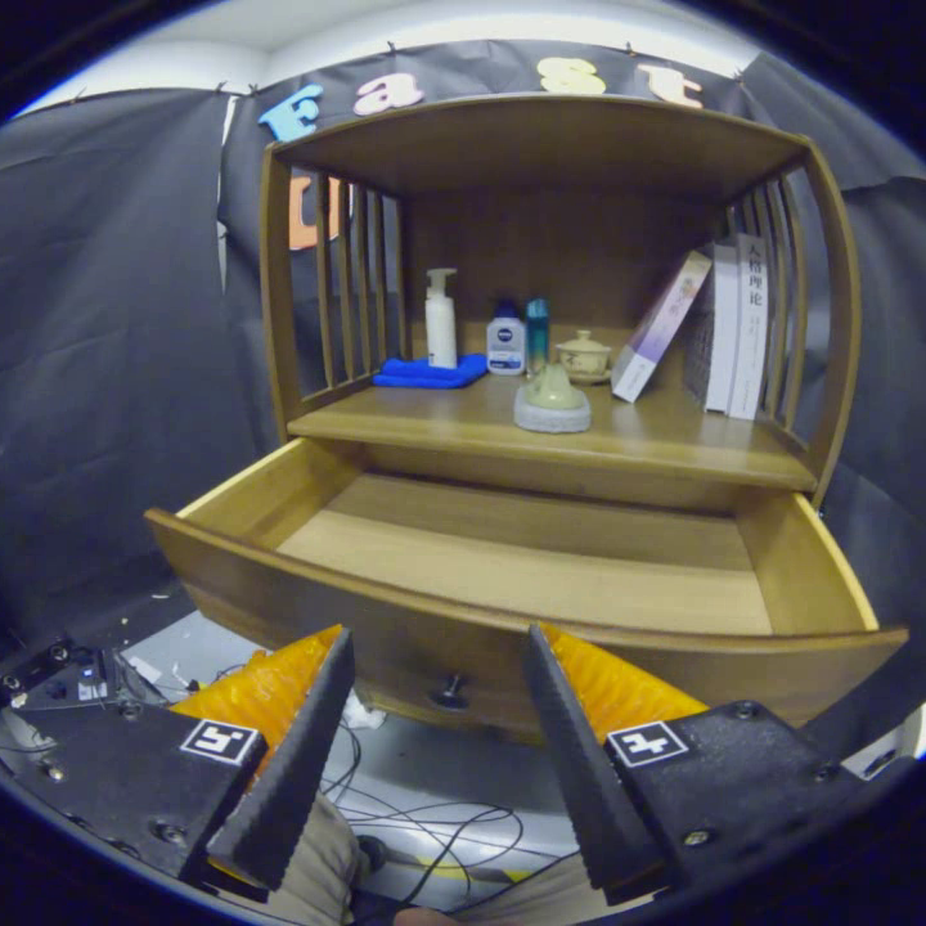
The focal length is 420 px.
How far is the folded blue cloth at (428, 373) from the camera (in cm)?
64.1
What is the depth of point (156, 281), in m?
0.824
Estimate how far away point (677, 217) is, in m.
0.456
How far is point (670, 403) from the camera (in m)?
0.489
